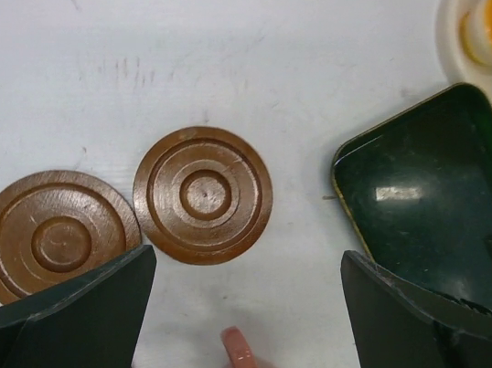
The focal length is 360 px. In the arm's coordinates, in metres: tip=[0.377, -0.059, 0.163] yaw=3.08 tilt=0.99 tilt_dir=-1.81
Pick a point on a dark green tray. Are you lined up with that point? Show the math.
Dark green tray: at (430, 185)
Spot straight below the gripper: (210, 250)
Offset right in the image ≈ 0.206 m
Offset up in the image ≈ 0.061 m
Image right, in the arm's axes = (cos(yaw), sin(yaw)) = (cos(3.08), sin(3.08)) = (-0.998, 0.062)
Image up, in the arm's axes = (-sin(yaw), cos(yaw)) = (-0.062, -0.998)
Move = offset right × image right + offset up × image up = 0.206 × (-0.998, 0.062) + 0.061 × (-0.062, -0.998) = (-0.209, -0.048) m
Target = tip + move = (0.377, -0.059) + (-0.209, -0.048) = (0.168, -0.107) m
Length of the move = √((-0.209)² + (-0.048)²) = 0.214 m
Lined up (within 0.02 m)? 0.214 ≥ 0.02, so no
